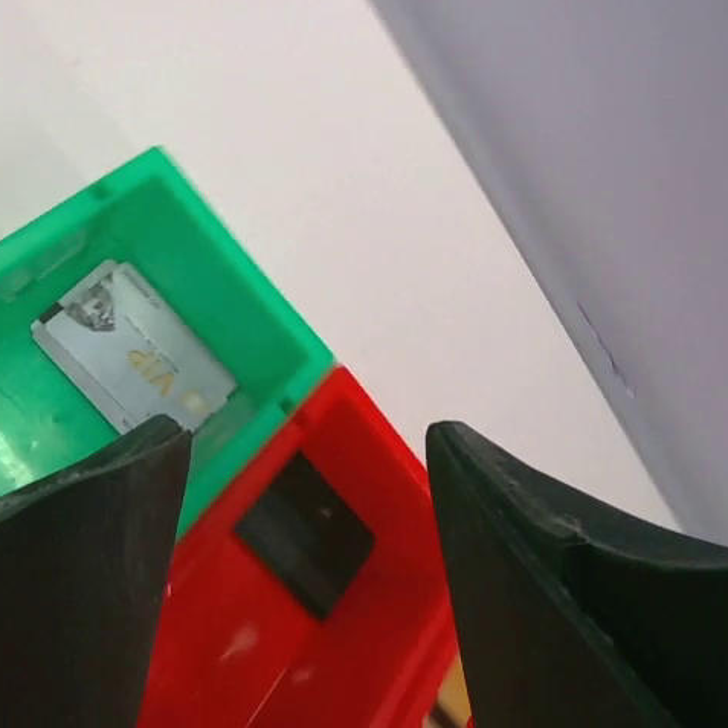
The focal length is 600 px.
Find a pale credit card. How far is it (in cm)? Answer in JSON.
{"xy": [112, 331], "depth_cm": 28.8}
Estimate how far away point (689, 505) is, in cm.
52.5
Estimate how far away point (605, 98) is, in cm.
41.3
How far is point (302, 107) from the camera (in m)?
0.39
